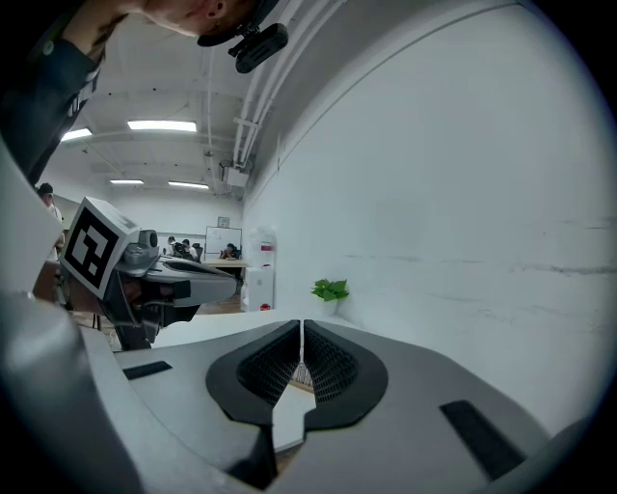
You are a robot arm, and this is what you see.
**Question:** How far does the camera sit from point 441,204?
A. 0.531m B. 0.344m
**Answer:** B.

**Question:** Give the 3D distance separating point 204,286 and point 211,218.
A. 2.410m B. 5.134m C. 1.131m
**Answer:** B.

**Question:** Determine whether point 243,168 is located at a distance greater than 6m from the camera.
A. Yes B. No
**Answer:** B.

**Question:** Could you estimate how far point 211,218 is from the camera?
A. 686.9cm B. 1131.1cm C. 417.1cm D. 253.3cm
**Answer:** C.

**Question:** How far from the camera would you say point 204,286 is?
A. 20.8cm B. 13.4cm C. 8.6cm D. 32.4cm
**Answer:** B.

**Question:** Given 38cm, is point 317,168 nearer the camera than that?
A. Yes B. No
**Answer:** B.

